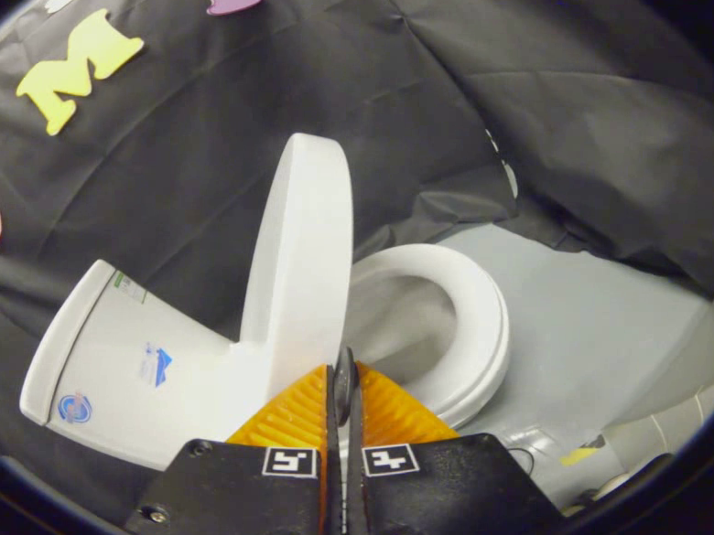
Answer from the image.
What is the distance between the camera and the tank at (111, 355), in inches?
11.4

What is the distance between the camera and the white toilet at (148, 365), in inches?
13.8

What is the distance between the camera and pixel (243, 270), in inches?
38.5

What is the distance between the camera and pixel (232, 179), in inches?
30.1

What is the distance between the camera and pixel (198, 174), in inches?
27.9

